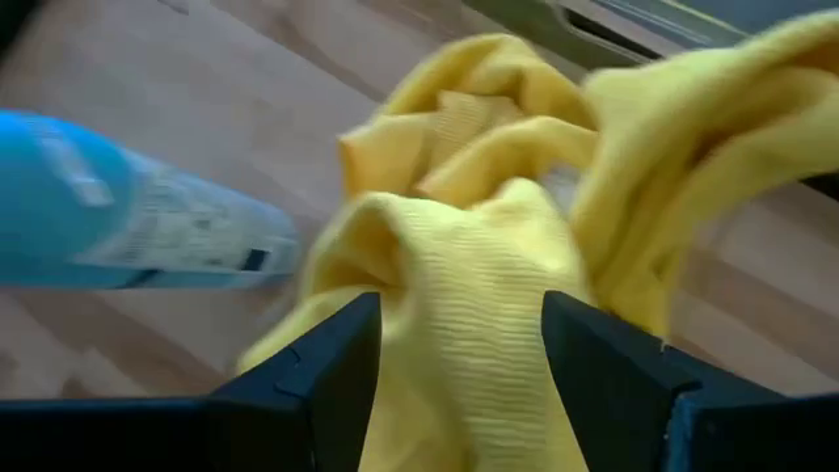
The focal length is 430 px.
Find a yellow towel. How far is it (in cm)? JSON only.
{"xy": [686, 131], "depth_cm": 15.3}
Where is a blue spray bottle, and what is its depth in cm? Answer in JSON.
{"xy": [118, 223], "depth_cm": 14.8}
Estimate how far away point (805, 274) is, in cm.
26.0
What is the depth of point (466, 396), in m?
0.145
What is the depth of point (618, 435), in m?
0.073
